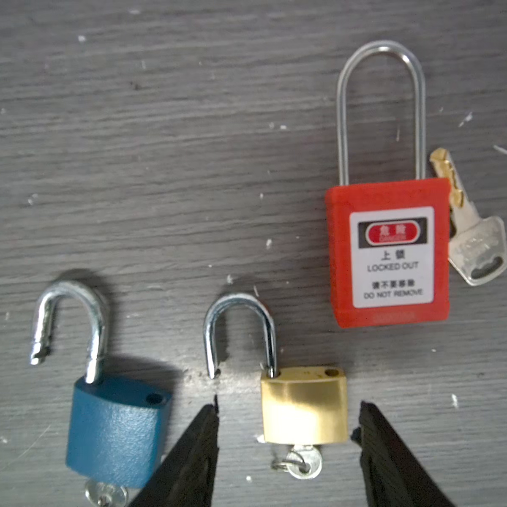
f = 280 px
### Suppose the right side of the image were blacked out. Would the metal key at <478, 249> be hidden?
yes

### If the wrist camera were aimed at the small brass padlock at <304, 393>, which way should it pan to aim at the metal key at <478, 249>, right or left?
right

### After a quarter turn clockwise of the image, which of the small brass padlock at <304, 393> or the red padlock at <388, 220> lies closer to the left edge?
the small brass padlock

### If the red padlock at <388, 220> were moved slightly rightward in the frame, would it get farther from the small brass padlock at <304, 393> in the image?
yes

